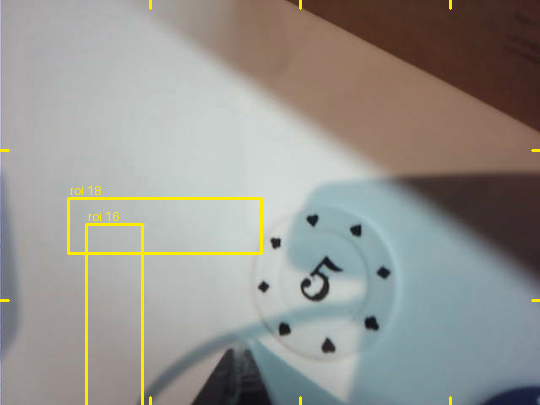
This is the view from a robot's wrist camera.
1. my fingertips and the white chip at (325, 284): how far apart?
2.7 cm
